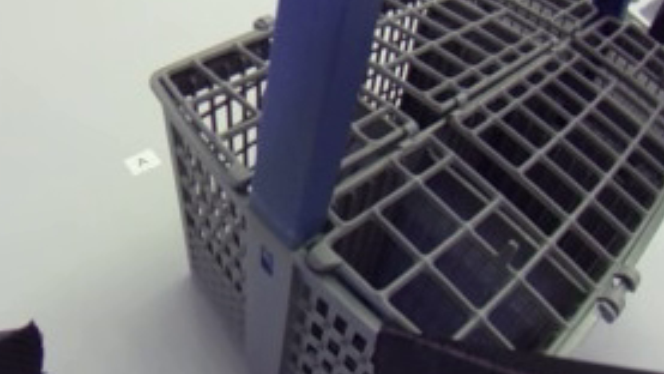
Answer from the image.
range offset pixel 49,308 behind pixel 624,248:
9 cm
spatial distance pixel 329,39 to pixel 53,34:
37 cm
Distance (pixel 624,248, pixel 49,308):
24 cm
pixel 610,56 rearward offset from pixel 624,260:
8 cm
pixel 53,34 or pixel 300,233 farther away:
pixel 53,34
